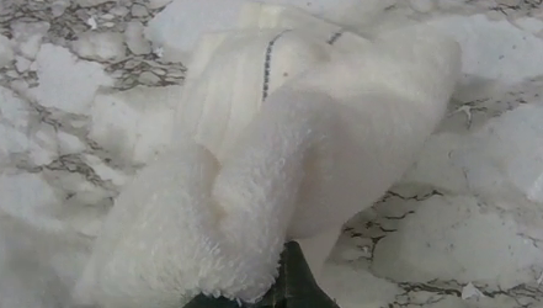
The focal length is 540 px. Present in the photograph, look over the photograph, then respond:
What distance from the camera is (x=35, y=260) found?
1.164 ft

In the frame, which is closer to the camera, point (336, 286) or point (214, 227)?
point (214, 227)

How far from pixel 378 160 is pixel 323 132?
0.034 metres

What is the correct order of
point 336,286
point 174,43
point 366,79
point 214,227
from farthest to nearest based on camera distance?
point 174,43 > point 336,286 > point 366,79 > point 214,227

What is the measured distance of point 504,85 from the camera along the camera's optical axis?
0.263 metres

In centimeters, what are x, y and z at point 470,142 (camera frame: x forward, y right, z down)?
(26.6, 10.1, -0.6)

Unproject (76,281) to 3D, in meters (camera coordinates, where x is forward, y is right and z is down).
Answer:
(0.341, -0.124, 0.082)

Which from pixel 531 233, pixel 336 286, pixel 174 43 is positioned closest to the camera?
pixel 531 233

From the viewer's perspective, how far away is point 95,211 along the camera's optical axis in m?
0.341

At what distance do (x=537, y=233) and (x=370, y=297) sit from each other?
0.089m

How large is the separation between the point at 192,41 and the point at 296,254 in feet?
0.744

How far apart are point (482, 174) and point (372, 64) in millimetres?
91

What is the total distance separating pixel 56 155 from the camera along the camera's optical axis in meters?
0.356

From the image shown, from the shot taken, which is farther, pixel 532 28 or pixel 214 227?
pixel 532 28

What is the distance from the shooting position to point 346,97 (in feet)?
0.644

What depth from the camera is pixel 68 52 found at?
1.176ft

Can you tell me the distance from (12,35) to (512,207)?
337 millimetres

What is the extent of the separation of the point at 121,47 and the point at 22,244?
0.147 meters

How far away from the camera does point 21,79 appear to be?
0.371 metres

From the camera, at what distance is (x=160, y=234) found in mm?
132

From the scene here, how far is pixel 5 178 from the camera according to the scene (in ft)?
1.211

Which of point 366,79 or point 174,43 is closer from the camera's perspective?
point 366,79

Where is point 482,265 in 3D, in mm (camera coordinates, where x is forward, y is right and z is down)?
(259, 105, 56)
